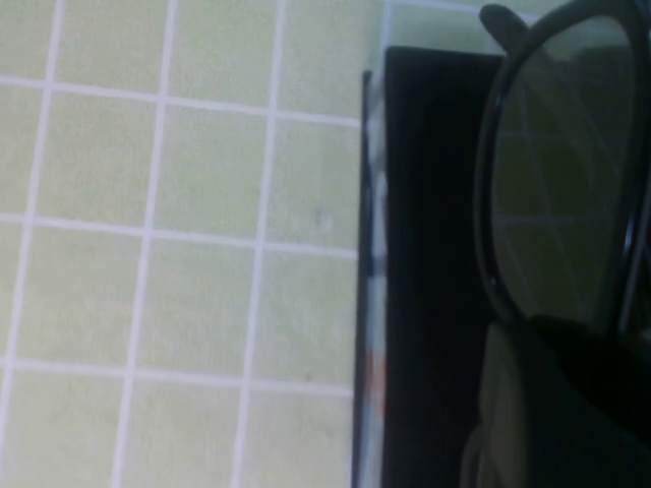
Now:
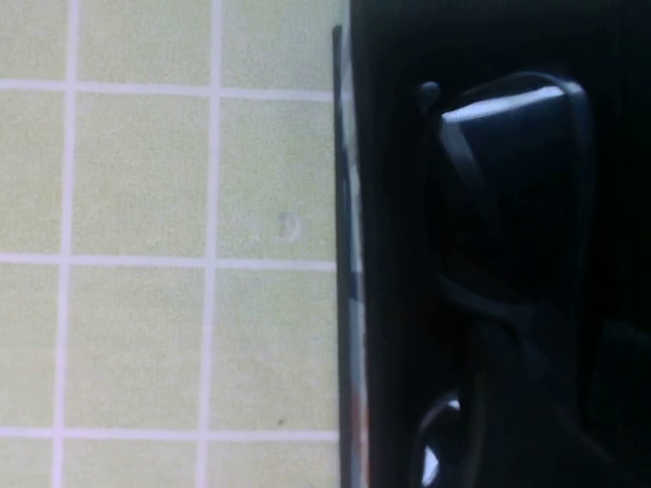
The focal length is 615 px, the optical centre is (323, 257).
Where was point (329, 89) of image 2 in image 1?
[357, 118]
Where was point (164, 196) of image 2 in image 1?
[227, 190]
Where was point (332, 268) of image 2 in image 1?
[354, 257]
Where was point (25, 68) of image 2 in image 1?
[126, 83]
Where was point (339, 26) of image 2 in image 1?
[368, 71]
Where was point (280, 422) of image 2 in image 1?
[307, 378]
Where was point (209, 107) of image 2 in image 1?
[267, 124]
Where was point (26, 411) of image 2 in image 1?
[105, 353]
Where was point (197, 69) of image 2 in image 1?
[261, 95]
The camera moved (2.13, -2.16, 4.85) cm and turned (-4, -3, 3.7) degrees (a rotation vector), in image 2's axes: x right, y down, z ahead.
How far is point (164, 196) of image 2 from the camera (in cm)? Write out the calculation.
Match in image 1: (227, 190)
Lens distortion: small
Corrected for the turn = (227, 190) rotated by (4, 3, -3.7) degrees = (253, 152)
Parallax in x = 253 - 164 = 89 px
Pixels from centre = 253 - 323 = -70 px
Depth = (focal length × move right - pixels from centre × move ahead) / parallax = (615 × 2.13 - (-70) × 4.85) / 89 = (1309.95 - (-339.5)) / 89 = 1649.45 / 89 = 18.5 cm
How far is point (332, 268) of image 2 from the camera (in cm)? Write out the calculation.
Match in image 1: (354, 257)
Lens distortion: small
Corrected for the turn = (354, 257) rotated by (4, 3, -3.7) degrees = (385, 211)
Parallax in y = 211 - 268 = -57 px
Pixels from centre = 211 - 257 = -46 px
Depth = (focal length × move down - pixels from centre × move ahead) / parallax = (615 × (-2.16) - (-46) × 4.85) / (-57) = (-1328.4 - (-223.1)) / (-57) = -1105.3 / (-57) = 19.4 cm
